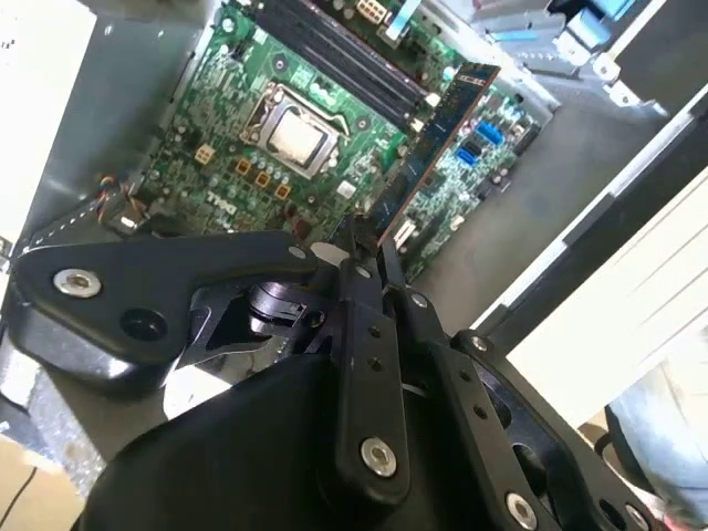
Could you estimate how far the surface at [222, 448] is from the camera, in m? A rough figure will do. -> 0.06
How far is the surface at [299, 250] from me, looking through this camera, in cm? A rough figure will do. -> 11
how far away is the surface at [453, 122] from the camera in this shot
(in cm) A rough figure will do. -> 14
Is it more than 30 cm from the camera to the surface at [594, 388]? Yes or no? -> yes
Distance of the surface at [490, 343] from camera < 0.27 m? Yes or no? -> yes
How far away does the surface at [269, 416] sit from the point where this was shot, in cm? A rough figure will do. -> 7
